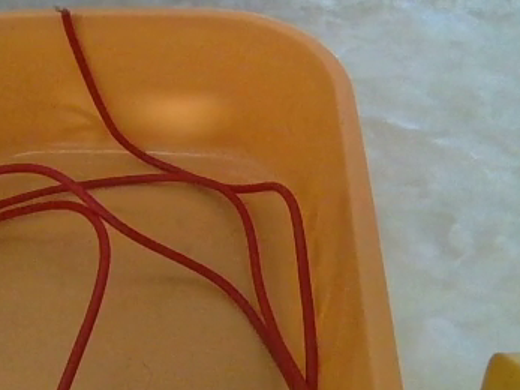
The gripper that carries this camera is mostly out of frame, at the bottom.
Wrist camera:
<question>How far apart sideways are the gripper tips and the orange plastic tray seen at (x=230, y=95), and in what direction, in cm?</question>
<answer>right: 1.6 centimetres</answer>
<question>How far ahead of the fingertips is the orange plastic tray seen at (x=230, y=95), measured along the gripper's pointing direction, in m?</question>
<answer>roughly 0.145 metres</answer>
